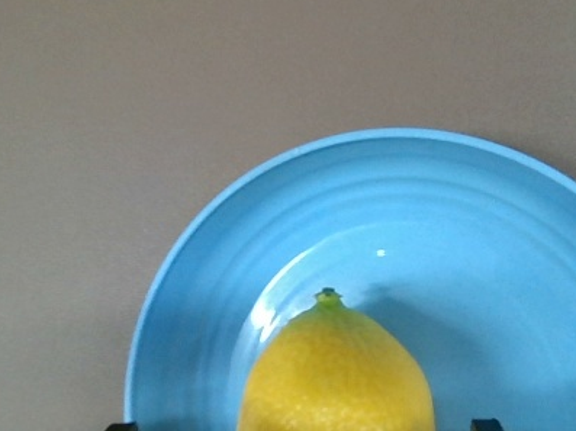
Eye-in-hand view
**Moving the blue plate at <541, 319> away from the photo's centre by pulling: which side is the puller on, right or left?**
Right

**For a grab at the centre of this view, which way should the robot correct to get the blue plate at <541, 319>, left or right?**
Right

